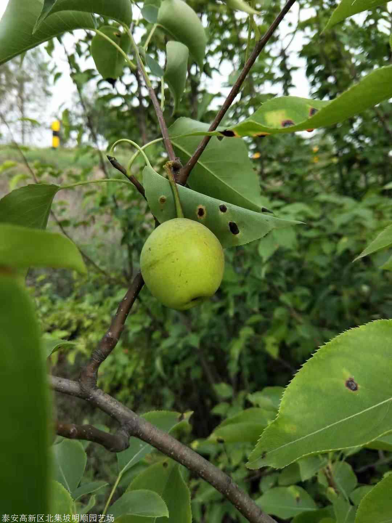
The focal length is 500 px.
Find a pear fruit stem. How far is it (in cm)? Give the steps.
Position in the image: (174, 189)
Opposite edges: (167, 161), (181, 217)
Size in the image = √((181 − 167)² + (217 − 161)²) = 58 px
Actual size ≈ 3.0 cm
Distance = focal length × actual size / size in the image = 500 × 3.0 / 58 = 25.9 cm
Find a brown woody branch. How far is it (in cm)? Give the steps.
Position in the image: (110, 336)
Opposite edges: (83, 389), (141, 273)
Size in the image = √((141 − 83)² + (389 − 273)²) = 130 px
Actual size ≈ 6.5 cm
Distance = focal length × actual size / size in the image = 500 × 6.5 / 130 = 25.0 cm
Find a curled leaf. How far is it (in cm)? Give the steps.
Position in the image: (209, 211)
Opposite edges: (145, 188), (300, 223)
Size in the image = √((300 − 145)² + (223 − 188)²) = 159 px
Actual size ≈ 8.3 cm
Distance = focal length × actual size / size in the image = 500 × 8.3 / 159 = 26.1 cm
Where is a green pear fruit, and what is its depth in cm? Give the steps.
Position in the image: (182, 263)
Opposite edges: (182, 218), (182, 310)
Size in the image = 310 − 218 = 92 px
Actual size ≈ 4.5 cm
Distance = focal length × actual size / size in the image = 500 × 4.5 / 92 = 24.5 cm
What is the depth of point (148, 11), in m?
0.349
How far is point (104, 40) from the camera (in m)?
0.346
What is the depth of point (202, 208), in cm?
26.5
